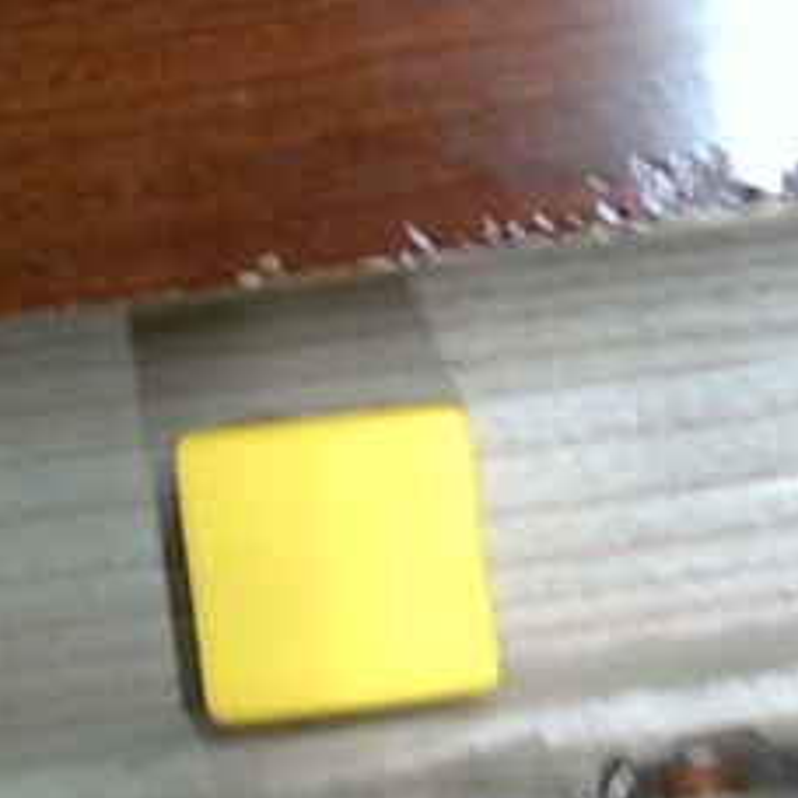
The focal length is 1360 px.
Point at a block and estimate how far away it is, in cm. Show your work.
Position in the image: (337, 565)
Opposite edges: (188, 586), (487, 545)
Size in pixels = √((487 − 188)² + (586 − 545)²) = 302 px
Actual size ≈ 4.9 cm
Depth = focal length × actual size ÷ size in pixels = 1360 × 4.9 ÷ 302 = 22.1 cm
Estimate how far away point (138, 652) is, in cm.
26.7
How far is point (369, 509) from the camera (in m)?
0.224
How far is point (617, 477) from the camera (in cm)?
27.5
